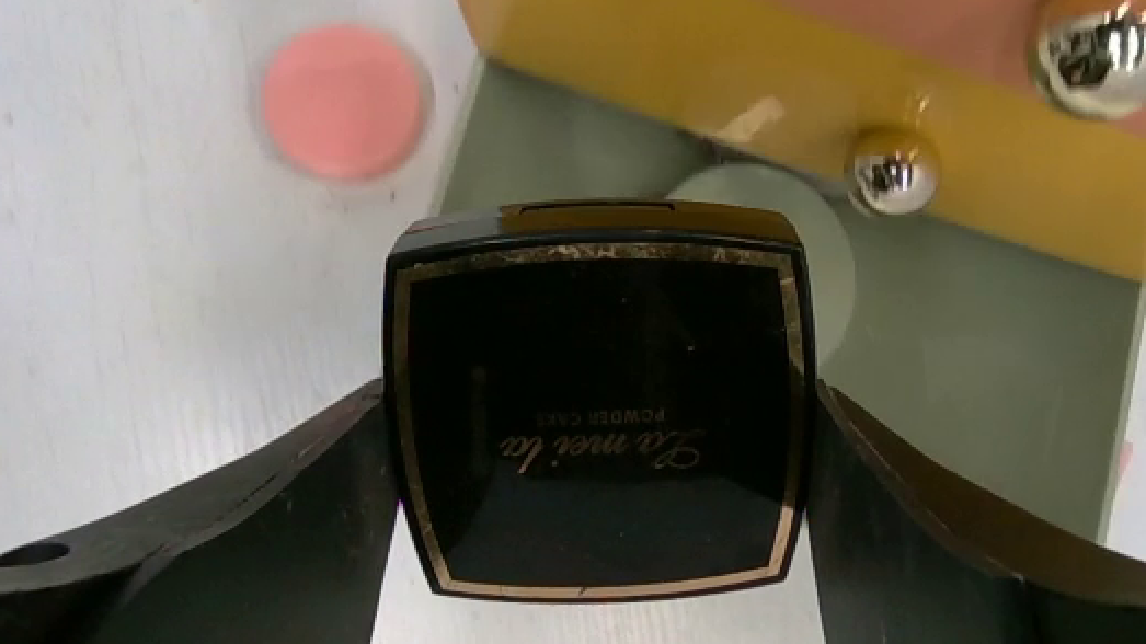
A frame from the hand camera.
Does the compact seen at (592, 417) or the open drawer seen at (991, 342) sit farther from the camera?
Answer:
the open drawer
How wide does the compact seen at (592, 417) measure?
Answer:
6.5cm
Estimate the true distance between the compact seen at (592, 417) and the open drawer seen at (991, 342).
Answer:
19.0cm
